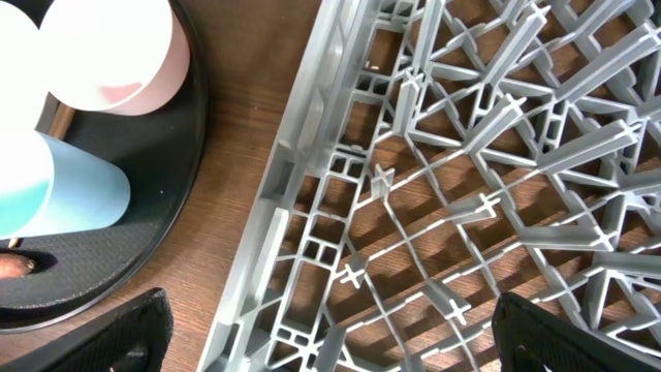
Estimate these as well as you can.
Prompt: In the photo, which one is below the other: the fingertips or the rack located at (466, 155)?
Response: the fingertips

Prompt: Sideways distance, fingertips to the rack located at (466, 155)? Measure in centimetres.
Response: right by 10.2 centimeters

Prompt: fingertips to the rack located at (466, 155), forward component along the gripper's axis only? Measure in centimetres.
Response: approximately 16.5 centimeters

